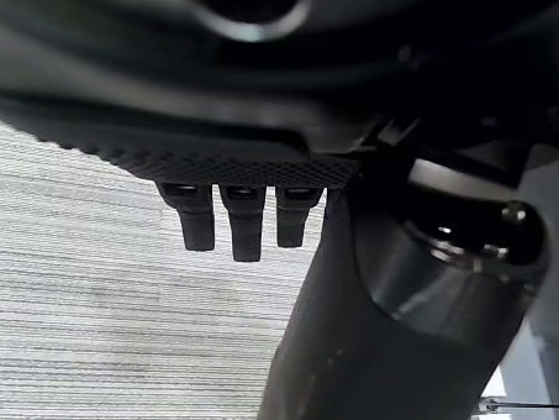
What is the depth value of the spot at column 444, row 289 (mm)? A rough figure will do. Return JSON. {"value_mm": 50}
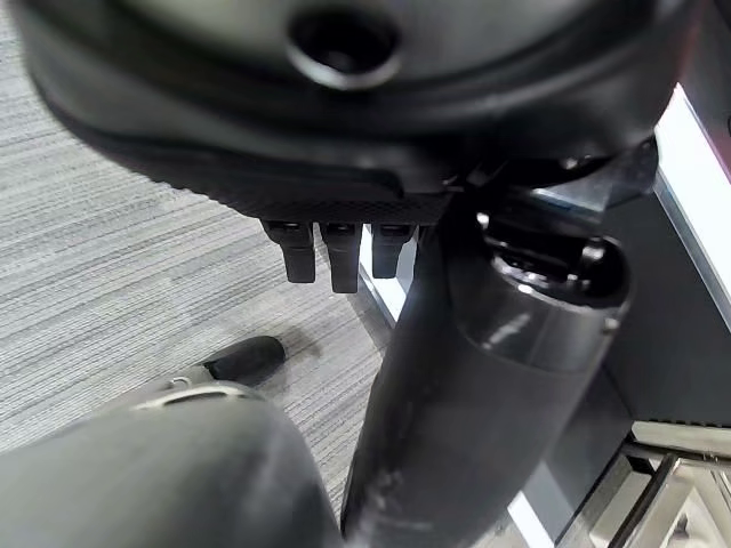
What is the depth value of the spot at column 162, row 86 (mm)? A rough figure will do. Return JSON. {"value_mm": 44}
